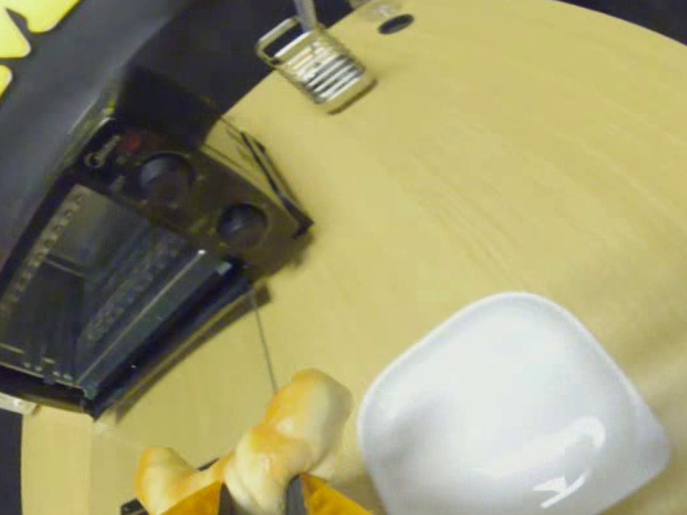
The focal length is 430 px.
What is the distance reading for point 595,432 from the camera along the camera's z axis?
15.7 cm

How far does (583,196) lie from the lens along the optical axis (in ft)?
0.757

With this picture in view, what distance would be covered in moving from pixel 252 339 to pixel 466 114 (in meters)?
0.282

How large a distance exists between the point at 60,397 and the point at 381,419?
33.5 cm

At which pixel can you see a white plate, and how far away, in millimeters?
[506, 421], 187 millimeters

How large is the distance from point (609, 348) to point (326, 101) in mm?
367

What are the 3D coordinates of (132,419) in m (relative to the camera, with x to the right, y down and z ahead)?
(-0.217, 0.190, 0.365)

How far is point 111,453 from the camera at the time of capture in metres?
0.357

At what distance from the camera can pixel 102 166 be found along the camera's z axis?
0.754ft

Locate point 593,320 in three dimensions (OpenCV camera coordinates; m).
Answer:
(0.138, 0.030, 0.193)

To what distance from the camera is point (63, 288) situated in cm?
44.3

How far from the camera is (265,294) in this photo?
351 millimetres

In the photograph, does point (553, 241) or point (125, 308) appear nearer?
point (553, 241)

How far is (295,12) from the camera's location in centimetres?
63.7

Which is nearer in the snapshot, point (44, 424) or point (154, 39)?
point (44, 424)

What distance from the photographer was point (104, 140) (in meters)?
0.221

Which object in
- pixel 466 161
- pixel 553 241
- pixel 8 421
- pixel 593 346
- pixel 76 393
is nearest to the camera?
pixel 593 346

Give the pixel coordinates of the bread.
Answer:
(283, 449)

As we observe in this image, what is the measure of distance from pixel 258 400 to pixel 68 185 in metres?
0.224
